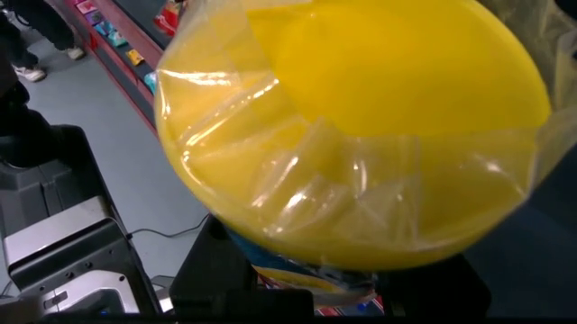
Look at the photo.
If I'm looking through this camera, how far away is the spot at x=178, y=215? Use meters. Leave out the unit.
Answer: 1.251
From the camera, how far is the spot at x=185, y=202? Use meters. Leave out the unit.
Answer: 1.277
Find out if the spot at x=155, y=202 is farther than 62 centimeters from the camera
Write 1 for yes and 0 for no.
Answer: 1
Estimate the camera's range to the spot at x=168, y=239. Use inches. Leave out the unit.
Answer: 47.7
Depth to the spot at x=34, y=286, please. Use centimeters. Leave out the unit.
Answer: 38.6
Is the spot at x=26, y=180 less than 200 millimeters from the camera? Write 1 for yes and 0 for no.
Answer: 0
